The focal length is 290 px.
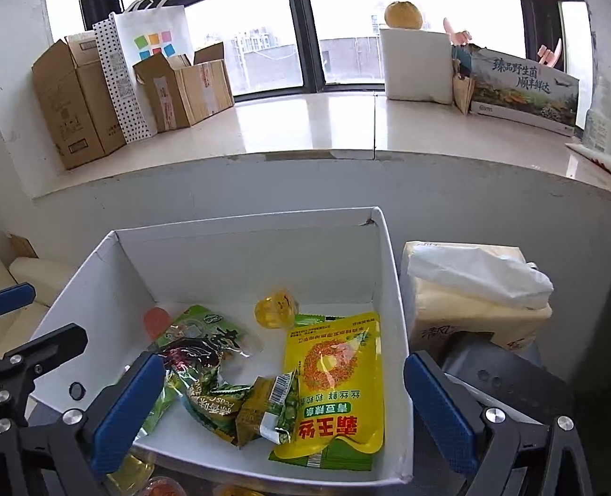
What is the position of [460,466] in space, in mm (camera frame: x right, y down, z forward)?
(46, 60, 55)

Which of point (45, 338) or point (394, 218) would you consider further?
point (394, 218)

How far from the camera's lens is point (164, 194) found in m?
0.437

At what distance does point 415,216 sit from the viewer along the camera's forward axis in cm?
36.1

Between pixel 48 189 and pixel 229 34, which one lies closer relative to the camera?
pixel 48 189

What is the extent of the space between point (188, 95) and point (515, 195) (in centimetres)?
69.8

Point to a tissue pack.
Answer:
(476, 294)

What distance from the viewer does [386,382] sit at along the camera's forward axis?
0.588ft

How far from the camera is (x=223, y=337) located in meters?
0.268

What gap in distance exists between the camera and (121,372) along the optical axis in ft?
0.851

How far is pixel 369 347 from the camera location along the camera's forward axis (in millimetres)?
219

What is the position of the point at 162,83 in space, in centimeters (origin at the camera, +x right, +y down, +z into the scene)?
(-33.8, -41.4, 56.6)

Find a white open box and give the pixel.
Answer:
[391, 275]

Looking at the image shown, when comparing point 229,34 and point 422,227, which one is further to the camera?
point 229,34

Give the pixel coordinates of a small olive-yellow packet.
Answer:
[268,407]

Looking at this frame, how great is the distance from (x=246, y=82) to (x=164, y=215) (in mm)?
615

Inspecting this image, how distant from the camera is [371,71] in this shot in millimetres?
738

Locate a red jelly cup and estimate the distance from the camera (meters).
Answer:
(156, 320), 0.285 meters

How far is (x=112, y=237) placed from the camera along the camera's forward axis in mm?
274

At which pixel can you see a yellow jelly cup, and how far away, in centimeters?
(276, 308), 29.0 centimeters

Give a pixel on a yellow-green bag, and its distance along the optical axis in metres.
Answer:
(334, 379), 0.205 metres

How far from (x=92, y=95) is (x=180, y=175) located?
470mm

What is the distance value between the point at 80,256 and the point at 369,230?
0.779 meters
